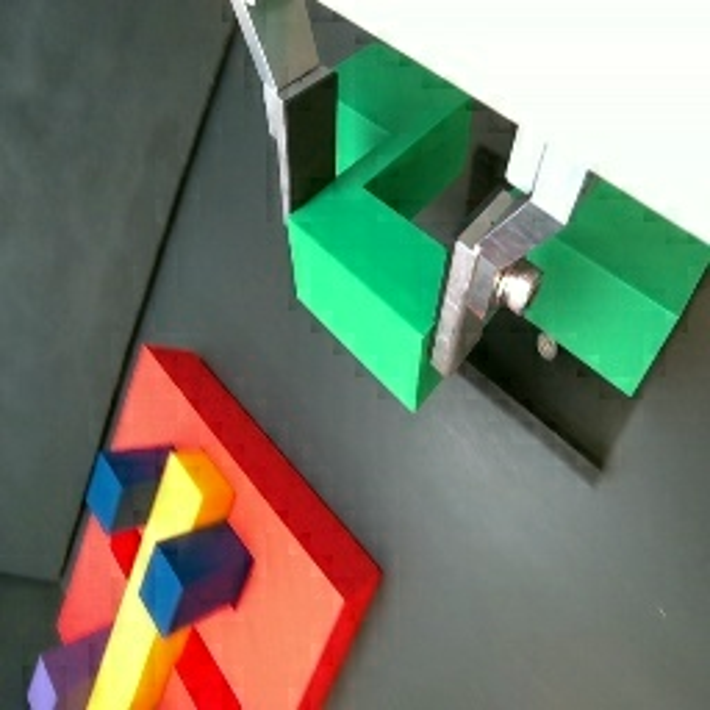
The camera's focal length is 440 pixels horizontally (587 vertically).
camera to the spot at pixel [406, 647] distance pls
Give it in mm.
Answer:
about 287 mm
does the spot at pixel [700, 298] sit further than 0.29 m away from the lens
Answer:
no
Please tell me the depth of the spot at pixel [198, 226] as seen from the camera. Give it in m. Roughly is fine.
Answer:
about 0.41 m
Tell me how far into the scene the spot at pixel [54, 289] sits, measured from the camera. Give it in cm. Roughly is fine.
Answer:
about 42 cm
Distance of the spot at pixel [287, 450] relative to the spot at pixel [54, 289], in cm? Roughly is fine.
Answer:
about 27 cm
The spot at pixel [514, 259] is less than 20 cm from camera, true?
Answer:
yes
